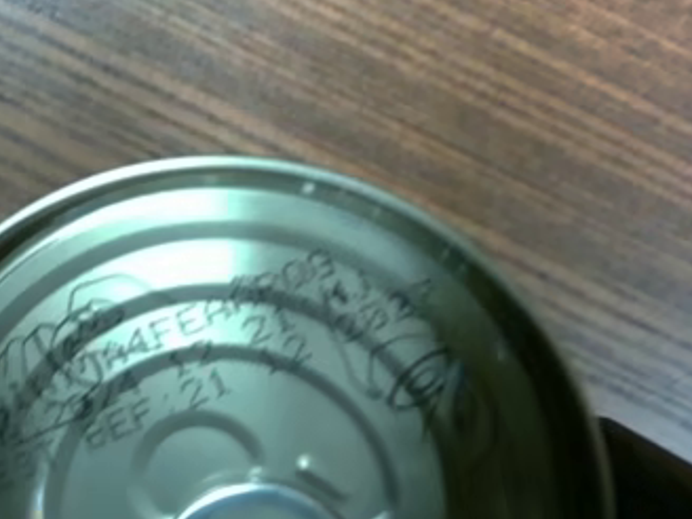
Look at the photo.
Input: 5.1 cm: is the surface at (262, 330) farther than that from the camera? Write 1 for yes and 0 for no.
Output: 1
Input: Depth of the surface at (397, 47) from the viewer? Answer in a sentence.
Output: The surface at (397, 47) lies at roughly 9.9 cm from the camera.
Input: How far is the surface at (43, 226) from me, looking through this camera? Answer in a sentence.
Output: The surface at (43, 226) sits 7.3 cm from the camera.
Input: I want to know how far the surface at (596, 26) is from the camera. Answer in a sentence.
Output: Along the camera's viewing axis, the surface at (596, 26) is 10.3 cm out.
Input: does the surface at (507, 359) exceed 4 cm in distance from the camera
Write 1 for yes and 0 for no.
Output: 1
